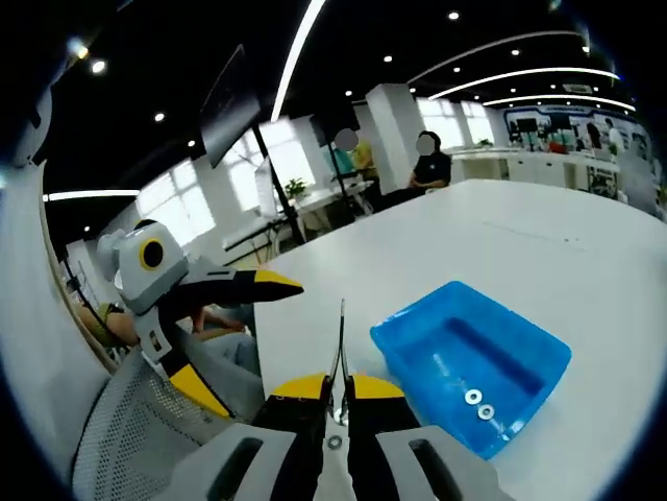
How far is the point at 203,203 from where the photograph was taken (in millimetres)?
3655

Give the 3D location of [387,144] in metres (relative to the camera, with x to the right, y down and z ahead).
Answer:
(0.966, -2.373, 3.696)

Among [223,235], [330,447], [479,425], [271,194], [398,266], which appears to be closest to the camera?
[479,425]

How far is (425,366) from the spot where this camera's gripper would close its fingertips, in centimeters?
12.5

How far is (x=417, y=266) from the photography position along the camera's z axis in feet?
1.300

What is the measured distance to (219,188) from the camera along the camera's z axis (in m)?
3.692

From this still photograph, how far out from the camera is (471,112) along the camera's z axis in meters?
4.149

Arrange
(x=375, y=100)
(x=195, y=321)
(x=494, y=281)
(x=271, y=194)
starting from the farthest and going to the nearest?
(x=375, y=100) → (x=271, y=194) → (x=494, y=281) → (x=195, y=321)

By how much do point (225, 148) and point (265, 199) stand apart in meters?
0.313

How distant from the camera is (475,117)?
13.827 ft

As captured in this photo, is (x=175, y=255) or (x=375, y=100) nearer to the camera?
(x=175, y=255)

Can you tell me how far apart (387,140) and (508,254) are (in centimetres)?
415.0

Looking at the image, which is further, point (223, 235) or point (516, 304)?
point (223, 235)

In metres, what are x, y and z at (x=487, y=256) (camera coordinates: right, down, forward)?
(0.276, -0.021, 0.337)

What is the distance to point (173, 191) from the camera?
3.346m

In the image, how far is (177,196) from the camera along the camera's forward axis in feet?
11.190

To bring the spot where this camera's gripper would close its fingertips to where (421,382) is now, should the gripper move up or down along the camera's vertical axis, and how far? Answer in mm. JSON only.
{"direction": "down", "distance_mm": 52}

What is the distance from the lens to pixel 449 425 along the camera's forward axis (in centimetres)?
10.5

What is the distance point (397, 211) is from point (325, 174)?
12.732 feet

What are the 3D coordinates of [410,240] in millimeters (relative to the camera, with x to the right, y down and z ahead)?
(178, -66, 513)

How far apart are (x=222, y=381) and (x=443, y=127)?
5940 mm

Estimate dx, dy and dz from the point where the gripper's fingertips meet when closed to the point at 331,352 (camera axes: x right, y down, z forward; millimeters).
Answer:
(-11, 49, 150)

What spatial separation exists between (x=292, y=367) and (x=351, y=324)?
0.349 ft

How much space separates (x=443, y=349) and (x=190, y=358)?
0.959ft

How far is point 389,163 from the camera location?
4.286 meters

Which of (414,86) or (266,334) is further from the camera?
(414,86)

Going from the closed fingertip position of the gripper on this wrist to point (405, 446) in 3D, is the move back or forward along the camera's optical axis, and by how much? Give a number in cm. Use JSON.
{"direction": "back", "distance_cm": 8.0}
